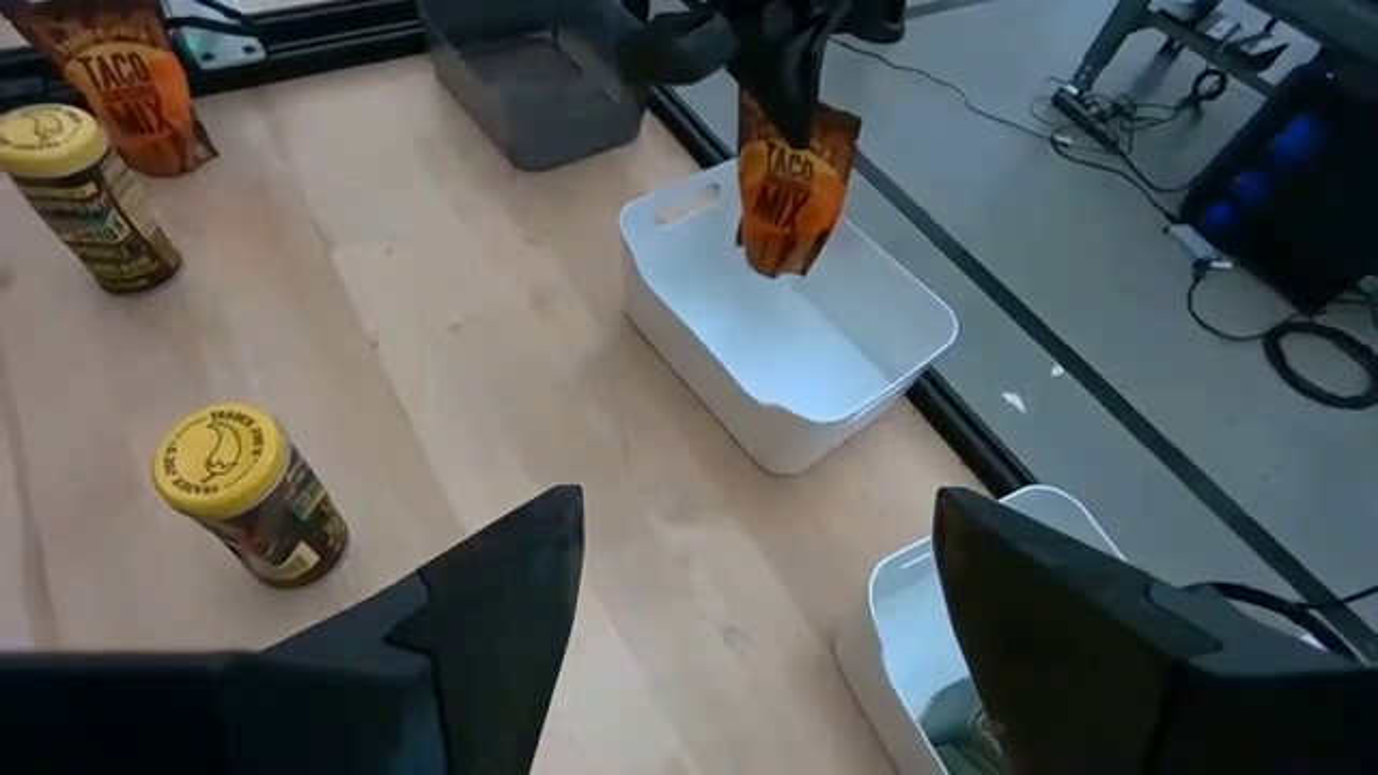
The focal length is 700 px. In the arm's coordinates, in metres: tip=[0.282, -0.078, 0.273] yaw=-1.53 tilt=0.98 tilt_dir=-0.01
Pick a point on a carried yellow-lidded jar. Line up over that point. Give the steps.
Carried yellow-lidded jar: pixel (237, 481)
Spot straight below the gripper: (665, 762)
Offset right in the picture ≈ -0.182 m
Offset up in the picture ≈ 0.083 m
Picture right, in the arm's axes = (cos(yaw), sin(yaw)) = (cos(-1.53), sin(-1.53)) = (0.041, -0.999)
Picture up, in the arm's axes = (-sin(yaw), cos(yaw)) = (0.999, 0.041)
Move = offset right · picture right + offset up · picture up = -0.182 · (0.041, -0.999) + 0.083 · (0.999, 0.041) = (0.075, 0.185) m
Goal = tip + move = (0.282, -0.078) + (0.075, 0.185) = (0.357, 0.107) m
Distance to move = √(0.075² + 0.185²) = 0.200 m
Lined up already (within 0.02 m)? 0.200 ≥ 0.02, so no
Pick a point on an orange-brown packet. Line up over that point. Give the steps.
Orange-brown packet: pixel (791, 179)
Spot straight below the gripper: (665, 762)
Offset right in the picture ≈ 0.061 m
Offset up in the picture ≈ 0.295 m
Picture right, in the arm's axes = (cos(yaw), sin(yaw)) = (cos(-1.53), sin(-1.53)) = (0.041, -0.999)
Picture up, in the arm's axes = (-sin(yaw), cos(yaw)) = (0.999, 0.041)
Move = offset right · picture right + offset up · picture up = 0.061 · (0.041, -0.999) + 0.295 · (0.999, 0.041) = (0.297, -0.049) m
Goal = tip + move = (0.282, -0.078) + (0.297, -0.049) = (0.579, -0.127) m
Distance to move = √(0.297² + (-0.049)²) = 0.301 m
Lined up already (within 0.02 m)? 0.301 ≥ 0.02, so no
